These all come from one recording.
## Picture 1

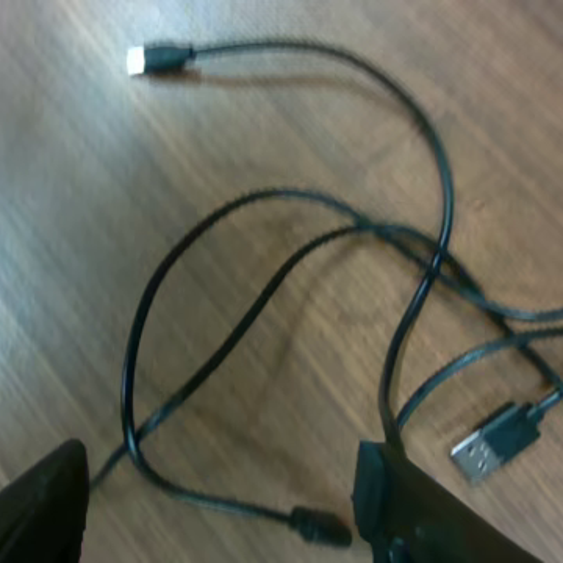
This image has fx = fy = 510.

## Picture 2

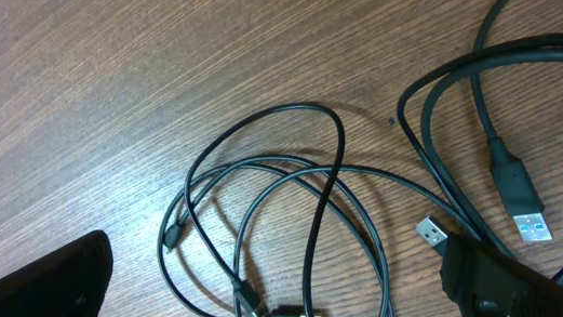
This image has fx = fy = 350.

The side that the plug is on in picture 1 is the right.
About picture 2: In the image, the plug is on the right.
